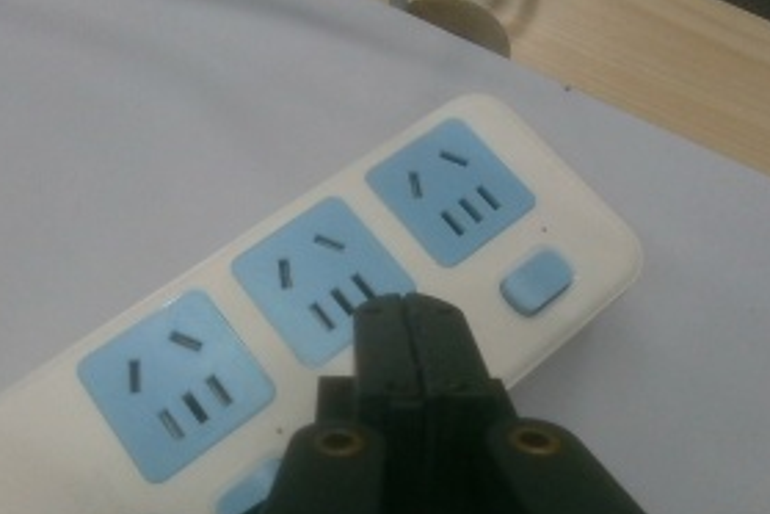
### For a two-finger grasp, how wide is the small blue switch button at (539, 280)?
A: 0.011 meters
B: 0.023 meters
A: 0.011 meters

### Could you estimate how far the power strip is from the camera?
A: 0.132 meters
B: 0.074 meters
A: 0.132 meters

